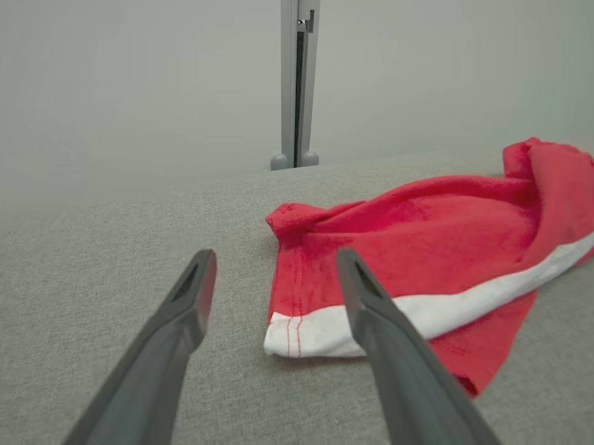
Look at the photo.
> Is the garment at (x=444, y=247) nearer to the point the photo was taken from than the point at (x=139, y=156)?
Yes
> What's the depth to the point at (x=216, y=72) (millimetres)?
Approximately 556mm.
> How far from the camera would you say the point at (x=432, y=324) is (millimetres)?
Roughly 155mm.
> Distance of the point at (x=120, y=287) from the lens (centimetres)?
The point at (x=120, y=287) sits about 20.1cm away.
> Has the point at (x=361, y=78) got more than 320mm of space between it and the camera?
Yes
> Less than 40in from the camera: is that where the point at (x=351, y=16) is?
Yes
